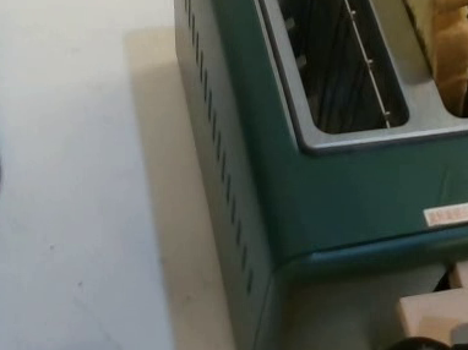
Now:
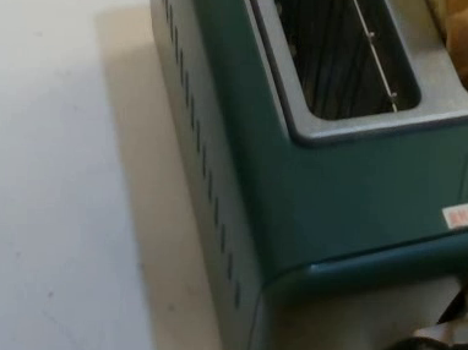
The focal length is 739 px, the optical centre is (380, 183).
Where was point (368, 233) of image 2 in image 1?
[361, 228]
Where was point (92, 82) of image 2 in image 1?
[120, 96]
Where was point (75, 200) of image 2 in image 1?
[104, 201]
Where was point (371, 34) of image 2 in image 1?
[370, 61]
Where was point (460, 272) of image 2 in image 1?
[438, 263]
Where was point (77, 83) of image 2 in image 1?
[107, 97]
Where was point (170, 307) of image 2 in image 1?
[187, 299]
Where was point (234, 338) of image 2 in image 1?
[245, 322]
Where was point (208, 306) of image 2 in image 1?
[221, 298]
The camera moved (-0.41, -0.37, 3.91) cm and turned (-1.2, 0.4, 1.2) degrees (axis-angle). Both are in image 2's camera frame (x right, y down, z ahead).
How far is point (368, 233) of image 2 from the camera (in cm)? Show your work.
Same point in image 1: (361, 228)
Lens distortion: small
With the camera's turn undone = (361, 228) rotated by (1.2, -0.4, -1.2) degrees = (357, 213)
Parallax in y = 213 - 233 = -20 px
Pixels from centre = 213 - 183 = 30 px
Depth = (focal length × move down - pixels from centre × move ahead) / parallax = (739 × (-0.37) - 30 × 3.91) / (-20) = (-273.43 - 117.3) / (-20) = -390.73 / (-20) = 19.5 cm
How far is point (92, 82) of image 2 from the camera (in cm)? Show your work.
Same point in image 1: (120, 96)
Lens distortion: small
With the camera's turn undone = (120, 96) rotated by (1.2, -0.4, -1.2) degrees = (112, 86)
Parallax in x = 112 - 92 = 20 px
Pixels from centre = 112 - 380 = -268 px
Depth = (focal length × move right - pixels from centre × move ahead) / parallax = (739 × (-0.41) - (-268) × 3.91) / 20 = (-302.99 - (-1047.88)) / 20 = 744.89 / 20 = 37.2 cm
